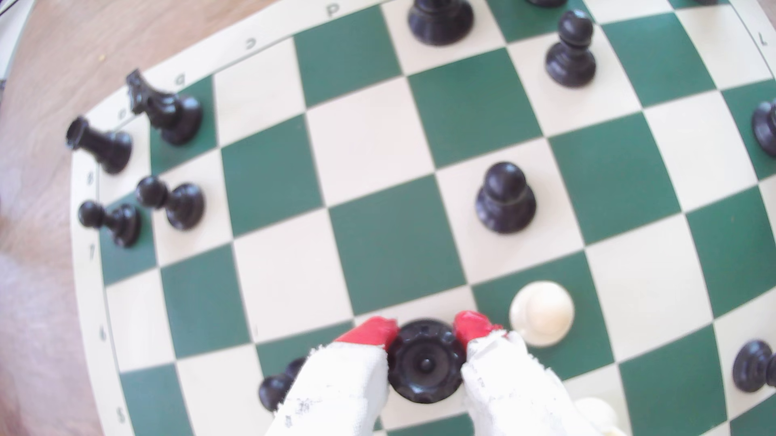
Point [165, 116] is 1.8 centimetres above the table.
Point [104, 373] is 0.0 centimetres above the table.
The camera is 15.2 centimetres above the table.
